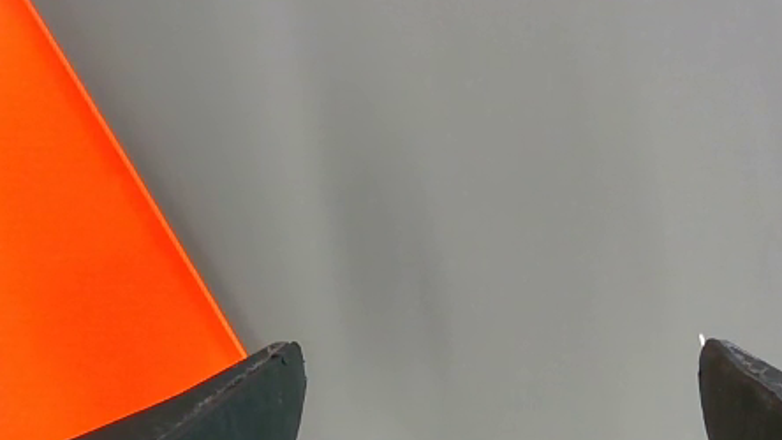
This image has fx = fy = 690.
(1) Give the along-axis distance from the fingertip plane to the orange lid.
A) 74 millimetres
B) 8 millimetres
C) 35 millimetres
D) 16 millimetres
Solution: A
(2) Lateral offset direction of the orange lid relative to the TCP: left or right?
A) right
B) left
Solution: B
